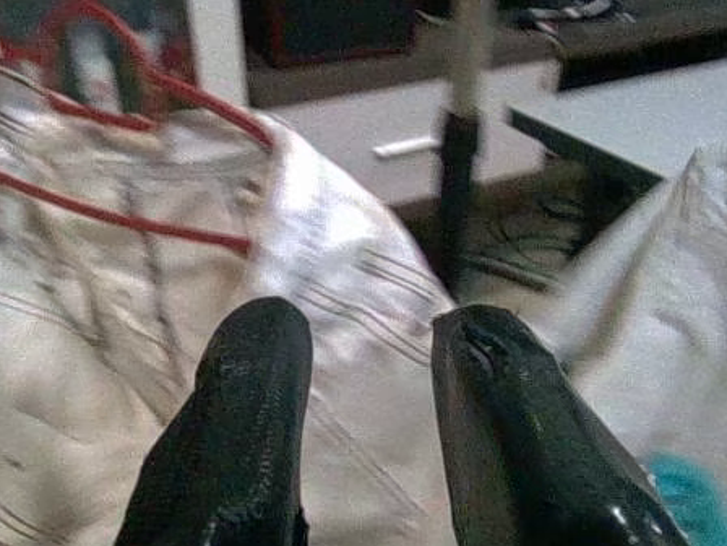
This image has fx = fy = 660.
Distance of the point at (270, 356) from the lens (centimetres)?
7.7 cm

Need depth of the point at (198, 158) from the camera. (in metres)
0.338 m

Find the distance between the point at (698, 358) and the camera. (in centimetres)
42.0 cm

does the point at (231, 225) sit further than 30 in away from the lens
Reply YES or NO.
NO

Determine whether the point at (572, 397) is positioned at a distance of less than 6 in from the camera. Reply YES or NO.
YES

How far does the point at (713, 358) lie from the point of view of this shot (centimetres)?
41.7 cm

